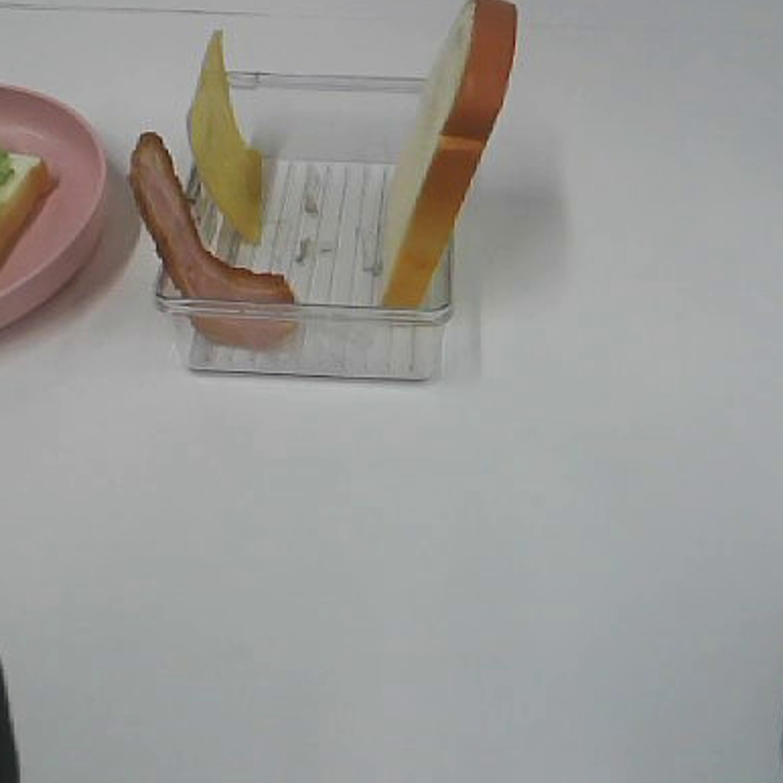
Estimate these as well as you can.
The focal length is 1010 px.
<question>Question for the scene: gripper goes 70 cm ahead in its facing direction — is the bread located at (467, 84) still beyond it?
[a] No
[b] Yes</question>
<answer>[a] No</answer>
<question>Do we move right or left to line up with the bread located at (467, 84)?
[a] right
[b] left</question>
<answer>[a] right</answer>
